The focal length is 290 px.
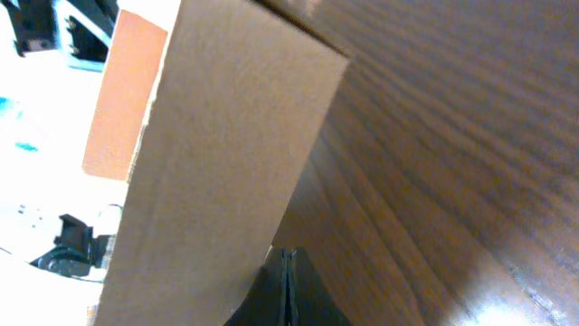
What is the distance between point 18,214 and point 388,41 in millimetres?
563

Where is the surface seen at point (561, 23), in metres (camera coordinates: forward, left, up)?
(0.108, -0.102, 0.051)

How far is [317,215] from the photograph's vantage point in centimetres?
20.1

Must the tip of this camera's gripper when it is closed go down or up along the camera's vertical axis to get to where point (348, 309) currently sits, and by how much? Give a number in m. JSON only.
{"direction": "down", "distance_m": 0.051}

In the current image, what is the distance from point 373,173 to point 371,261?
0.049m

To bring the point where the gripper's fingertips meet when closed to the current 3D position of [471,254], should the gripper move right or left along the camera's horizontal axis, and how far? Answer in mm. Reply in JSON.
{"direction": "right", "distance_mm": 78}

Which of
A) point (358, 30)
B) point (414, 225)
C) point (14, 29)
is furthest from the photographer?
point (14, 29)

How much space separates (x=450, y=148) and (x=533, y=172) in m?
0.032

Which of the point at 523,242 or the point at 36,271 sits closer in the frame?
the point at 523,242

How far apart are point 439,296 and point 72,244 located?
582mm

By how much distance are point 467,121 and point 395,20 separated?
0.076 m

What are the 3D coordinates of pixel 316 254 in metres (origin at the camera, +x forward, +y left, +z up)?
(0.197, -0.020, -0.062)

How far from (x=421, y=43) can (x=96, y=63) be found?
0.822ft

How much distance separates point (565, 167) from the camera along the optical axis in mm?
102

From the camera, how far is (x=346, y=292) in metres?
0.172

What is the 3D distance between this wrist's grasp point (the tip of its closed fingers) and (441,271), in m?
0.080

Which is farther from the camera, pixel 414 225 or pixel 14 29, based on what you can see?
pixel 14 29

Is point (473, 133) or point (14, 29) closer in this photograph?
point (473, 133)

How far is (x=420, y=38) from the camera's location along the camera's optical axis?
0.504 feet

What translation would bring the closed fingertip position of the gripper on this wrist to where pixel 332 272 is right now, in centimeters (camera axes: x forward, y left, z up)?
(8.9, -2.9, -3.4)

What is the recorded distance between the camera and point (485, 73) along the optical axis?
126 millimetres

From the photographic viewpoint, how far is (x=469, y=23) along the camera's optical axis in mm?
134

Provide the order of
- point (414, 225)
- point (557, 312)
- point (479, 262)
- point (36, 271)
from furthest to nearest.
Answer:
1. point (36, 271)
2. point (414, 225)
3. point (479, 262)
4. point (557, 312)

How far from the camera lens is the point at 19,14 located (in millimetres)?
213

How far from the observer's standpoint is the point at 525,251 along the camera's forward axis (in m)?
0.108

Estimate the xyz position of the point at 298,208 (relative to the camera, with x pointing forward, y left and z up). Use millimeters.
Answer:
(218, -8, -35)

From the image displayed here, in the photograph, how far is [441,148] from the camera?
0.452 feet
